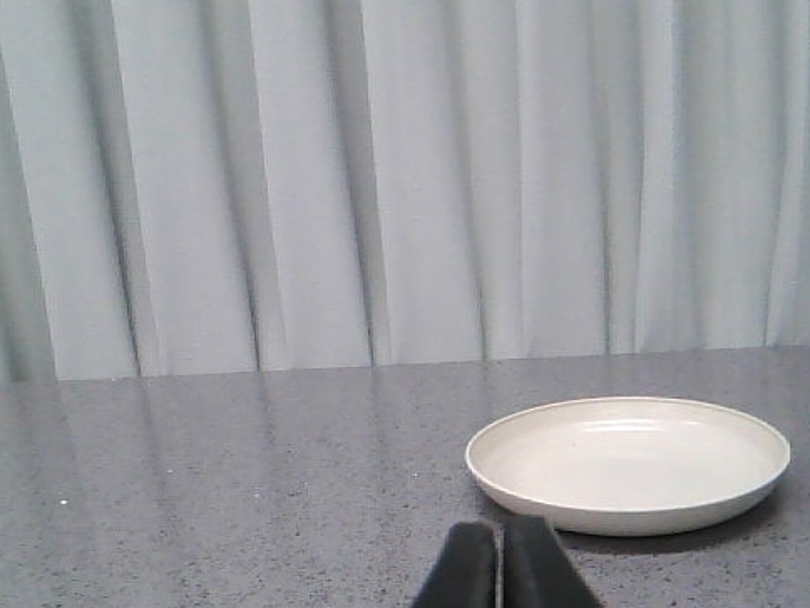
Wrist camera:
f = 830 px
Euclidean distance to the cream plate from fingertips (cm) = 42.2
